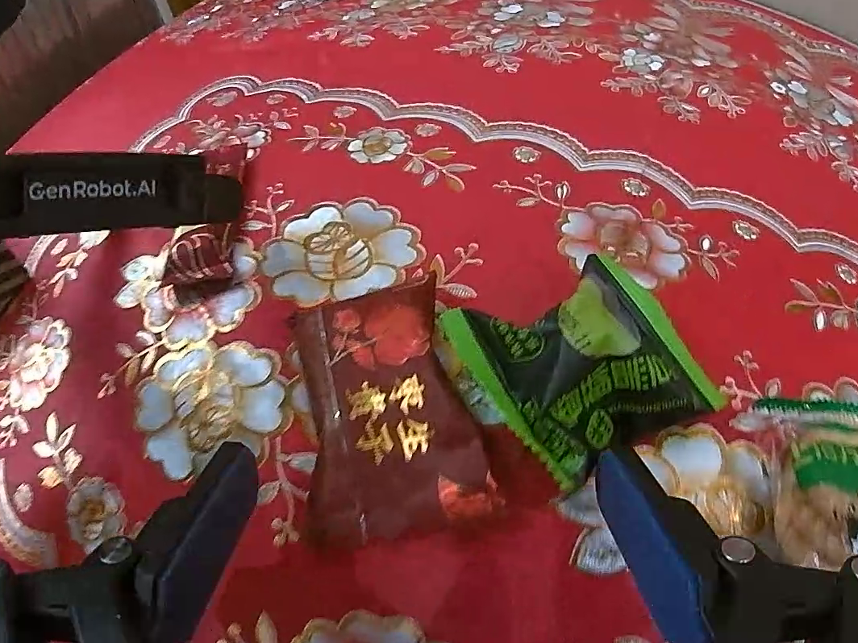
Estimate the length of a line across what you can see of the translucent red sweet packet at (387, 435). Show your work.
True size ~ 6.7 cm
Edge pixels: (357, 298), (408, 531)
Apparent size = sqrt((408 - 357)**2 + (531 - 298)**2) = 239 px
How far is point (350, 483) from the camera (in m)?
0.123
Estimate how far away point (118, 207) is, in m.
0.102
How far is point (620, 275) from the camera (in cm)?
14.3
